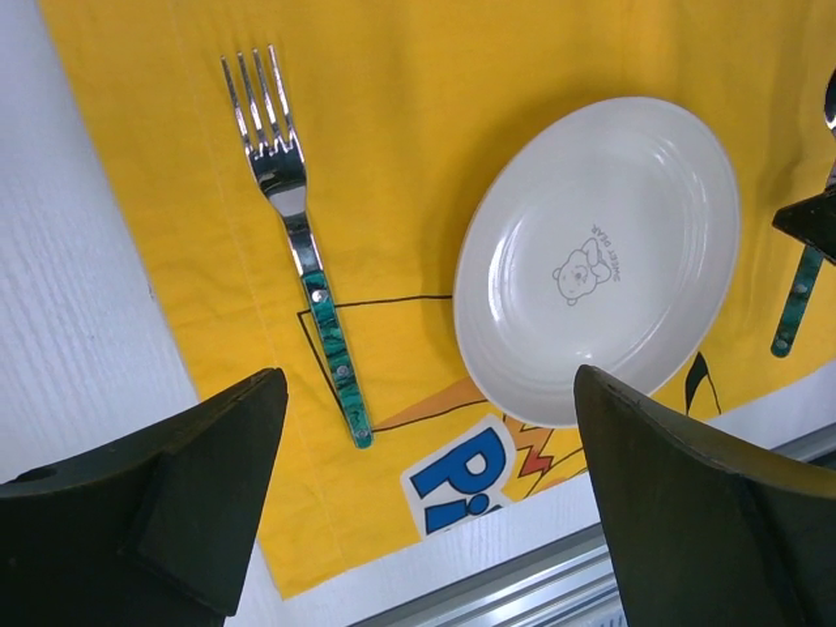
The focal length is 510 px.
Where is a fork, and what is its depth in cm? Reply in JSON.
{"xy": [277, 162], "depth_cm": 23.4}
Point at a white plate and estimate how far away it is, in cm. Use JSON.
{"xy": [598, 254], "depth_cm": 31.5}
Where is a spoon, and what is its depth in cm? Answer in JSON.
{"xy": [800, 277], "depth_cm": 36.6}
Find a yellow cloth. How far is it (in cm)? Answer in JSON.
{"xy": [419, 94], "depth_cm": 24.5}
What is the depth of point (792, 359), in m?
0.435
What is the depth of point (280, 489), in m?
0.300
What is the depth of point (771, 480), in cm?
6.9
